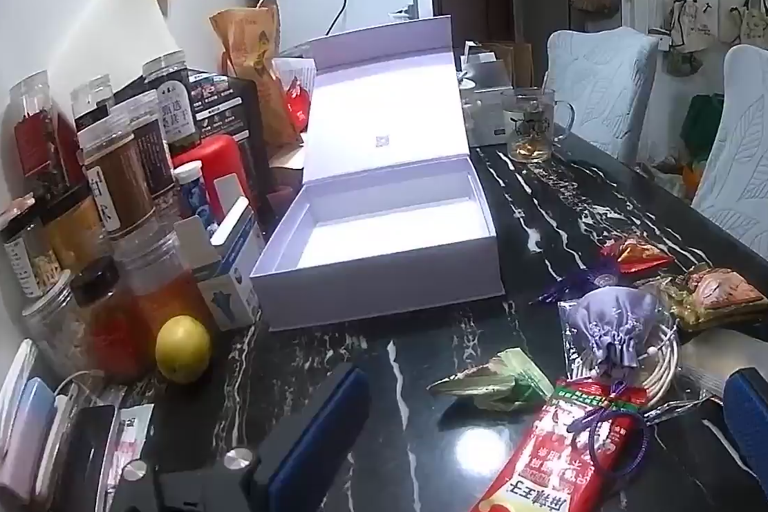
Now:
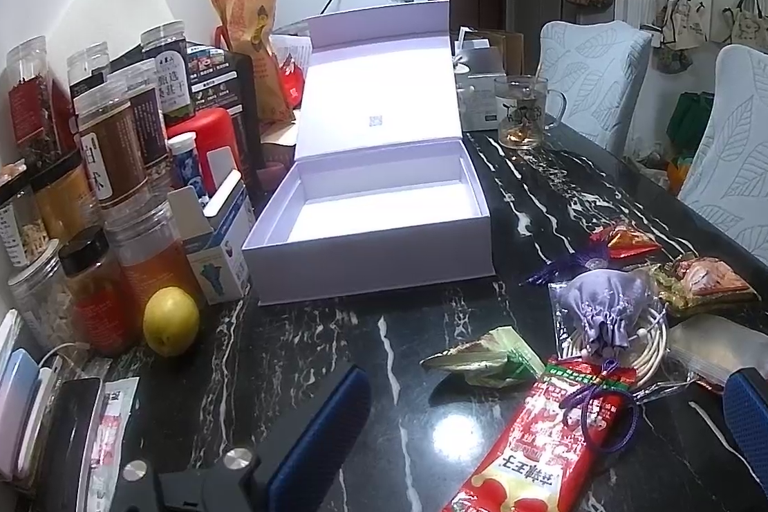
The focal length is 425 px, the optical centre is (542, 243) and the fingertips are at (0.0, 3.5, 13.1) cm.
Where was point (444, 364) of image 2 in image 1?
[452, 389]
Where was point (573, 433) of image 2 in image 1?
[582, 457]
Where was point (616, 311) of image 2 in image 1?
[625, 330]
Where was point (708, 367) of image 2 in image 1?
[721, 383]
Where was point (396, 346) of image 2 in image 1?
[405, 371]
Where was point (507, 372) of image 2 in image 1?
[516, 395]
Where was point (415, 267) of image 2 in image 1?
[424, 289]
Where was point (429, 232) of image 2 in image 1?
[437, 253]
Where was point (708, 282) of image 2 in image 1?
[721, 295]
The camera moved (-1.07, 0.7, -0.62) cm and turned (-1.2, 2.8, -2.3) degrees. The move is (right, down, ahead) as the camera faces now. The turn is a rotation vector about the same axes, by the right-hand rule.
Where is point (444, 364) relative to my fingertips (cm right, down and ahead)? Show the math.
In image 1: (452, 389)
Lens distortion: too large to triangulate
Depth by eye ≈ 25.6 cm
Right of the camera ≈ -6.1 cm
Down from the camera ≈ 7.6 cm
Offset = (right, down, depth) − fingertips = (-6.1, 7.6, 25.6) − (0.0, 3.5, 13.1) = (-6.1, 4.1, 12.5) cm
Between the fingers? no
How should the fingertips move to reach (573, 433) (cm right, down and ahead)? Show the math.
In image 1: (582, 457)
Lens distortion: large, but it has little effect on this depth
With the camera's turn undone = (582, 457) rotated by (1.2, -2.8, 2.3) degrees = (553, 446)
Disparity in x = 553 − 573 = -20 px
Pixels from centre = 553 − 542 = 11 px
Depth = (focal length × move right − pixels from centre × move ahead) / disparity = (425 × (-1.07) − 11 × (-0.62)) / (-20) = (-454.75 − (-6.82)) / (-20) = -447.93 / (-20) = 22.4 cm
Right of the camera ≈ 1.8 cm
Down from the camera ≈ 10.8 cm
Offset = (right, down, depth) − fingertips = (1.8, 10.8, 22.4) − (0.0, 3.5, 13.1) = (1.8, 7.3, 9.3) cm
Between the fingers? no
